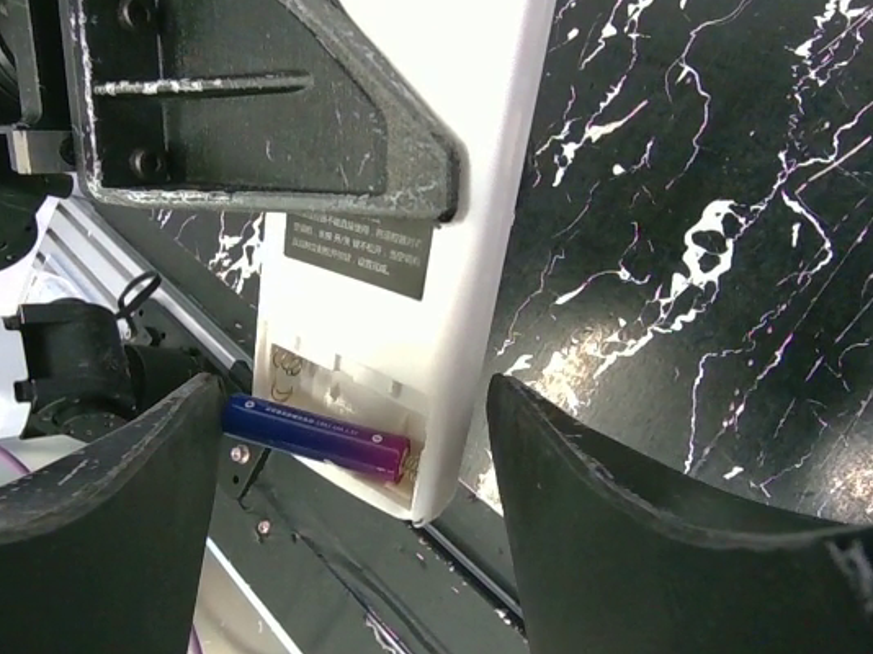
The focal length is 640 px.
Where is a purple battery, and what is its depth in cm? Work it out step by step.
Pixel: (317, 432)
Opposite edges: (224, 414), (416, 465)
Span in pixels = sqrt((416 - 224)**2 + (465 - 414)**2) = 199 px
Actual span ~ 4.5 cm
Depth = focal length * actual span / span in pixels = 640 * 4.5 / 199 = 14.5 cm
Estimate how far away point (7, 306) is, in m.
0.700
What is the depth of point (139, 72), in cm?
13.6
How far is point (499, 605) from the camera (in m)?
0.353
